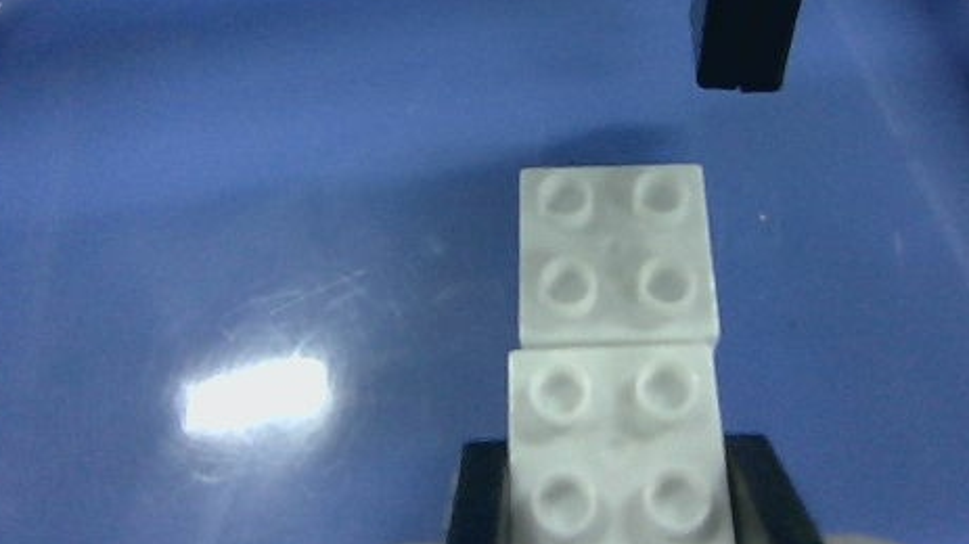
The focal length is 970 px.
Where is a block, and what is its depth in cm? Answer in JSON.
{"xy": [614, 237], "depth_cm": 16.1}
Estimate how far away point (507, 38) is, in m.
0.21
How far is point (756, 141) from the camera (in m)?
0.20
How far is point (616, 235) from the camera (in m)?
0.16
